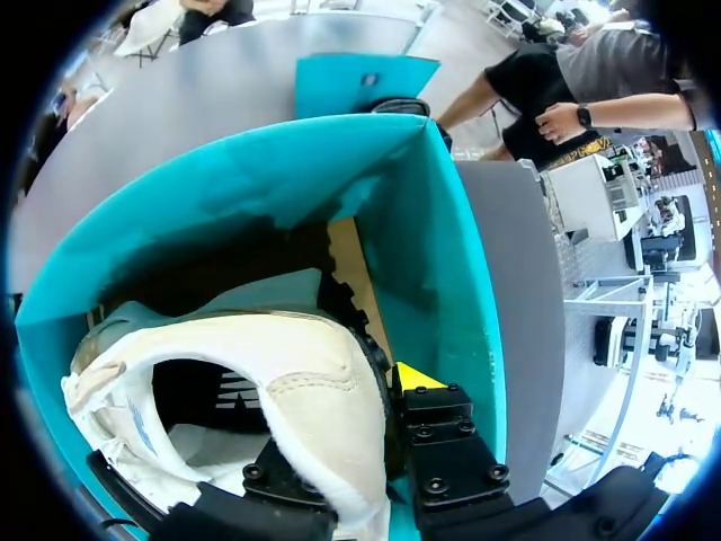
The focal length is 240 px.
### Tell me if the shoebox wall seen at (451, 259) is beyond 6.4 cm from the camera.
Yes

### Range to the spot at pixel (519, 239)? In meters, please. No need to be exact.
0.28

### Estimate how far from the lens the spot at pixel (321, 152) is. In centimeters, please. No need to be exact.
9

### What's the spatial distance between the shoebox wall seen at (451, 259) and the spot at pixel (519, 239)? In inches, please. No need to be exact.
10

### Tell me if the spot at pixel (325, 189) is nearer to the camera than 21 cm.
Yes

